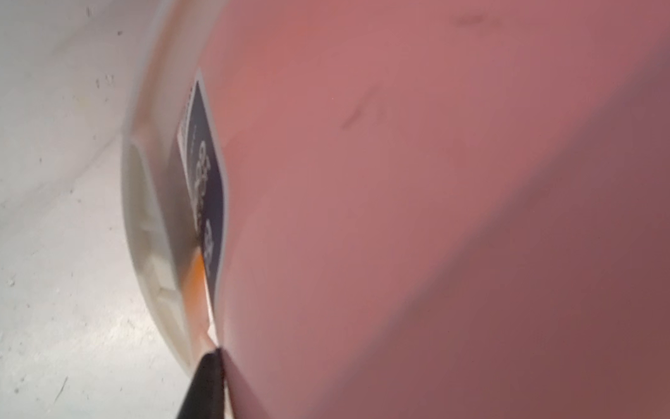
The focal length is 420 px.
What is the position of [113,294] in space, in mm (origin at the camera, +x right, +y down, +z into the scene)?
(-128, 46, 236)

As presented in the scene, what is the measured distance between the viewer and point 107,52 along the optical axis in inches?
7.77

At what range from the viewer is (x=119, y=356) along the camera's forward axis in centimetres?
24.9

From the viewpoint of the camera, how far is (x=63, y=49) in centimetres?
18.6

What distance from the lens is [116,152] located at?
21.4 cm

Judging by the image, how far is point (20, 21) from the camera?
0.567ft

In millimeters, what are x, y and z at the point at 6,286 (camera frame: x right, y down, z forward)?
(-171, 38, 204)

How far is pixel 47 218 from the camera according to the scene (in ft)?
0.673

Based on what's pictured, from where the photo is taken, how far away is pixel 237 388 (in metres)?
0.088

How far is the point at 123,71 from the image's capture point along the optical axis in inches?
8.03

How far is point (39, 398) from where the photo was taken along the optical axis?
230mm
